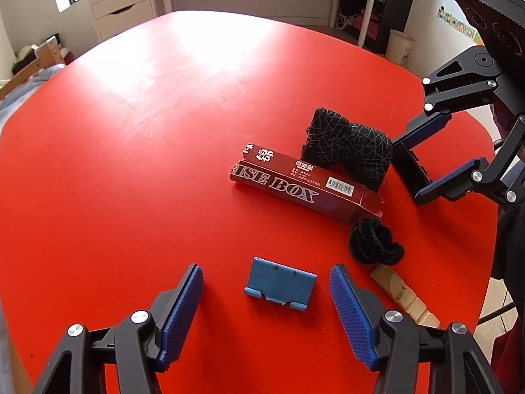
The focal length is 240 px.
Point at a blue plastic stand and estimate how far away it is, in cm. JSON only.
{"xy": [280, 283], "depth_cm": 11.1}
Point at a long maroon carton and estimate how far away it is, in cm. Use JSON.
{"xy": [300, 188], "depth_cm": 13.8}
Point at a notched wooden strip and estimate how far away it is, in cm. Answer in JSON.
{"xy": [404, 293], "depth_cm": 11.3}
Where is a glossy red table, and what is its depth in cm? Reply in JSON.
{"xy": [129, 150], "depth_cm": 16.9}
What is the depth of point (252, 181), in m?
0.147
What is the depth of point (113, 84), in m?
0.230
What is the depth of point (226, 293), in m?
0.118
